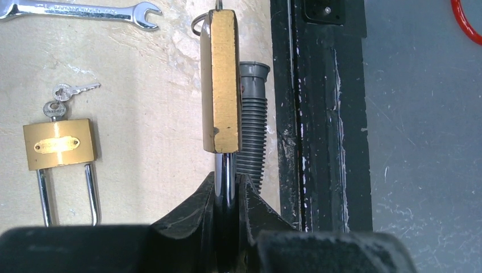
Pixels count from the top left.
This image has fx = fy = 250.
From the camera's view, to which side is the brass padlock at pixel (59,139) displaced from the gripper, right or left?
left
Is the small key at pixel (54,107) lost if only the right half of the frame is kept?
yes
Which side of the brass padlock do I nudge, left or right, so it ends up farther from the middle of the image?
right
When the small key at pixel (54,107) is dragged toward the photo's centre, which side of it leads, left or right?
right
